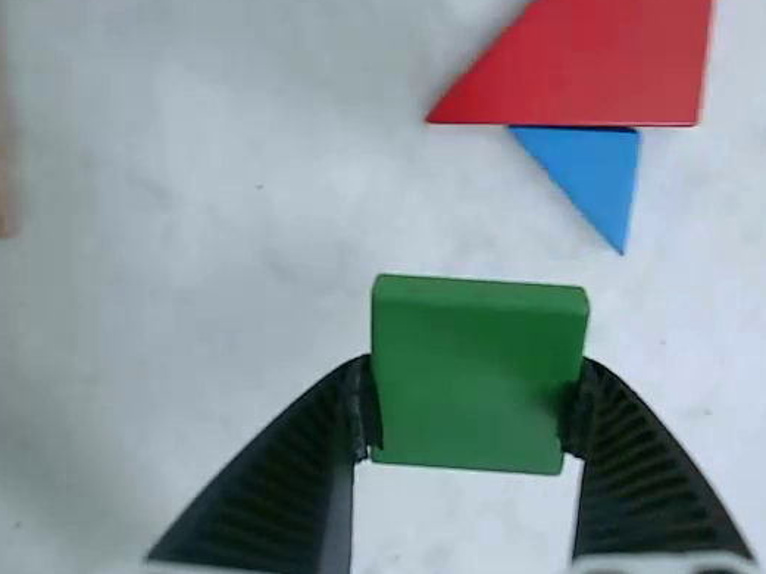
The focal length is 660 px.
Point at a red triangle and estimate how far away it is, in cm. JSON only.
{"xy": [610, 36], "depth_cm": 15.9}
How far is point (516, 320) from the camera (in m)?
0.12
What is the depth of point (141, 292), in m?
0.21
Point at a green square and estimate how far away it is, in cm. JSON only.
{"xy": [478, 373], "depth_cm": 12.4}
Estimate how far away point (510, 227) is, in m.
0.18
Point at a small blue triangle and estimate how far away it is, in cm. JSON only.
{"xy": [590, 177], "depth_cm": 17.2}
